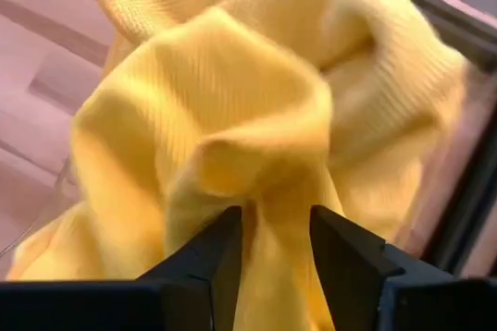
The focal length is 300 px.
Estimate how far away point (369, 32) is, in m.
0.114
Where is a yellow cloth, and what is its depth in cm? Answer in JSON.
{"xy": [274, 106], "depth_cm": 11.4}
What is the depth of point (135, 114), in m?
0.113
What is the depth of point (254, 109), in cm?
11.5
